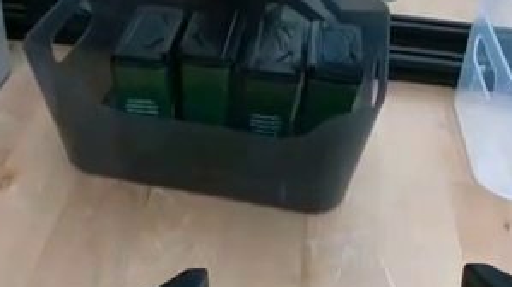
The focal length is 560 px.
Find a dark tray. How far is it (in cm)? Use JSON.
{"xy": [286, 173], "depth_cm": 30.9}
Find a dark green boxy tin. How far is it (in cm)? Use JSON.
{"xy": [142, 67], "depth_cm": 28.5}
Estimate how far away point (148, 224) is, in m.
0.318
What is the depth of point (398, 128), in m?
0.400
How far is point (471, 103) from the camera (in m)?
0.375
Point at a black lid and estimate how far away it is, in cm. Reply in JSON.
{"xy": [336, 58], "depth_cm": 29.8}
